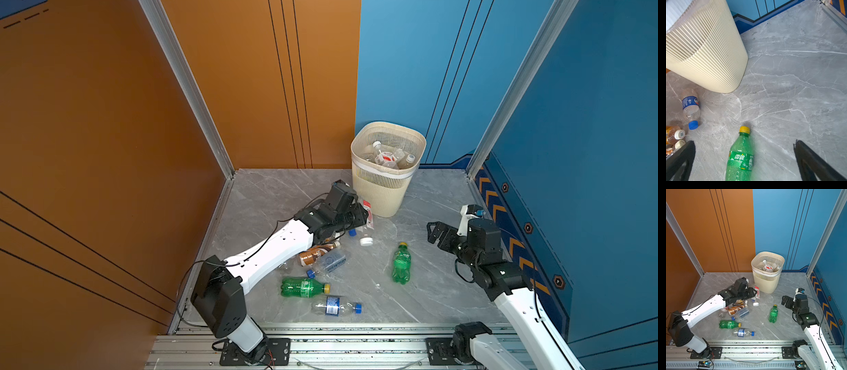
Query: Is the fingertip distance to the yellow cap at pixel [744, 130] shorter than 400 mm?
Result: yes
